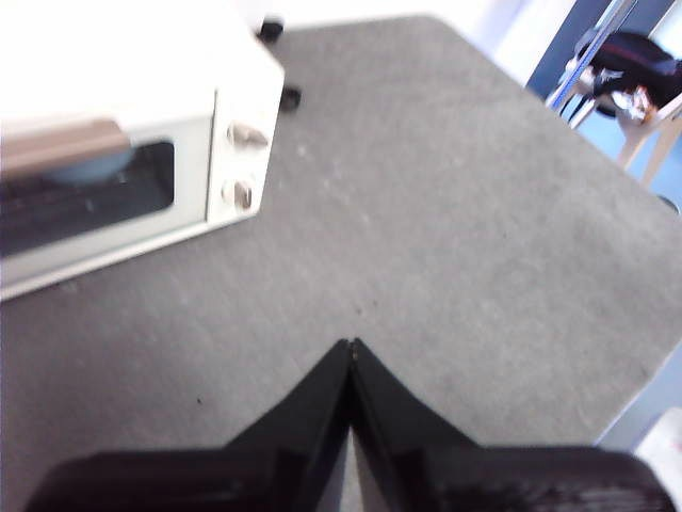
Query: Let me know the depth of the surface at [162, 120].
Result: Roughly 36.7 cm.
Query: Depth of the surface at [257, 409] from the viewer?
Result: Roughly 43.5 cm.
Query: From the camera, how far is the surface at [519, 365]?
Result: Roughly 54.3 cm.
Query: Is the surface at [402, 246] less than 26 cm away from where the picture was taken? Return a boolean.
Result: False
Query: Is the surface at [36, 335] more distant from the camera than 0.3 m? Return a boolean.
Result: True
